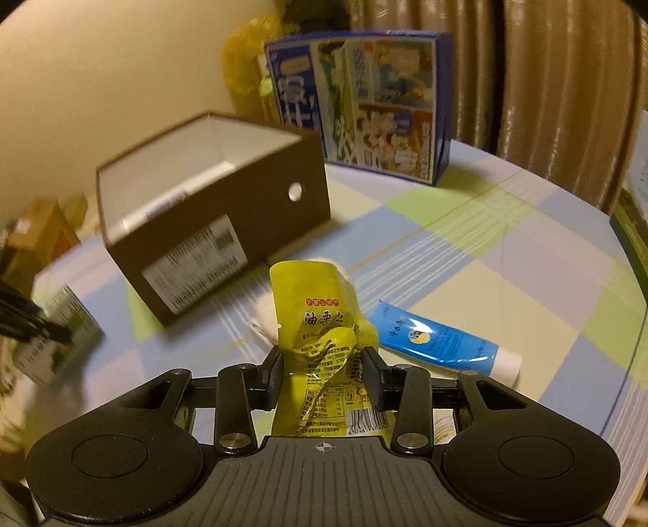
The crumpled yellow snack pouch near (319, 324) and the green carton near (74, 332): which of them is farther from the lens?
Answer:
the green carton
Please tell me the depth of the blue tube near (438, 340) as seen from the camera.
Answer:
9.3 inches
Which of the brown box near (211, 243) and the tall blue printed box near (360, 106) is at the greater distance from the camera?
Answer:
the tall blue printed box
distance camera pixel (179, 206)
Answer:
9.6 inches
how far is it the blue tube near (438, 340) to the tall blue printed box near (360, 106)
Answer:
13.3 inches
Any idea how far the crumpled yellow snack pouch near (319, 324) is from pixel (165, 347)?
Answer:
8.6 inches
